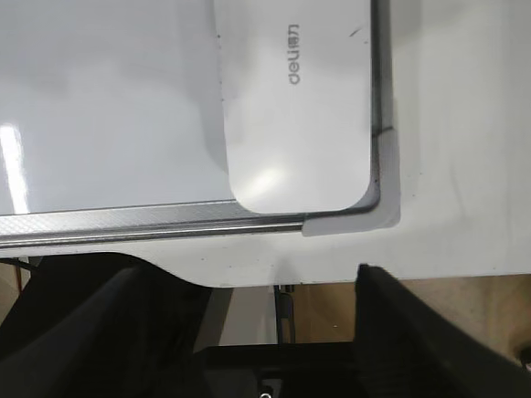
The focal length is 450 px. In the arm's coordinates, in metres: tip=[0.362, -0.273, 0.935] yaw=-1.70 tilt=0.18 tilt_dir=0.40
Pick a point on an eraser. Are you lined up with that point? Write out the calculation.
Eraser: pixel (297, 100)
Where the gripper would land: (262, 211)
Gap right in the image ≈ 0.014 m
Gap up in the image ≈ 0.048 m
Image right, in the arm's axes = (cos(yaw), sin(yaw)) = (cos(-1.70), sin(-1.70)) = (-0.129, -0.992)
Image up, in the arm's axes = (-sin(yaw), cos(yaw)) = (0.992, -0.129)
Move = gap right × image right + gap up × image up = 0.014 × (-0.129, -0.992) + 0.048 × (0.992, -0.129) = (0.046, -0.020) m
Goal = tip + move = (0.362, -0.273) + (0.046, -0.020) = (0.408, -0.293) m
Distance to move = √(0.046² + (-0.020)²) = 0.050 m
Lined up (within 0.02 m)? 0.050 ≥ 0.02, so no
